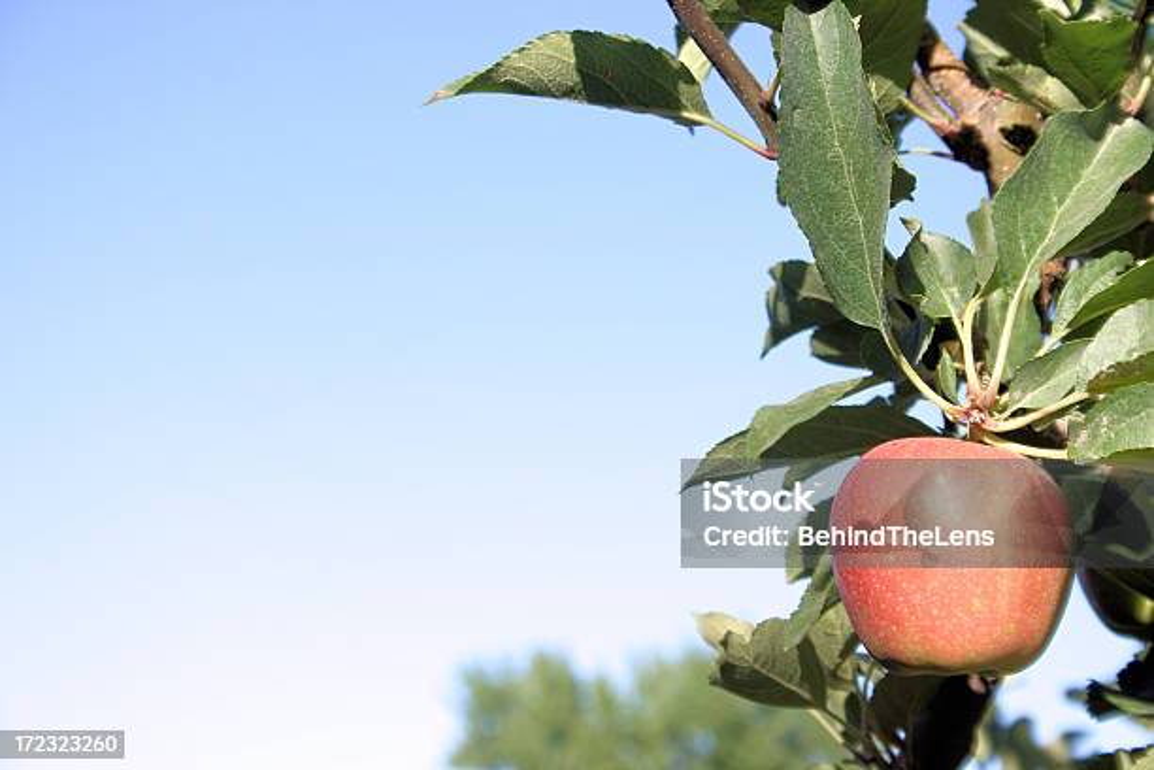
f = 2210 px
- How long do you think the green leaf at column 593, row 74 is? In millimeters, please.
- 85 mm, roughly.
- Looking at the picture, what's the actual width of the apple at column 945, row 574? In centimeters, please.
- 7.6 cm or so.
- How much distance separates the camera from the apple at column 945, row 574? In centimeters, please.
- Somewhere near 67.7 cm.
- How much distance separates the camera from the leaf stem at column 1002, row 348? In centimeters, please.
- I'd estimate 69.5 cm.
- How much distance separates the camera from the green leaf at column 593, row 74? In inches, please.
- 28.7 in.
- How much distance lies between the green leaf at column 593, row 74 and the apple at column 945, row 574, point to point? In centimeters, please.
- Just about 20.0 cm.
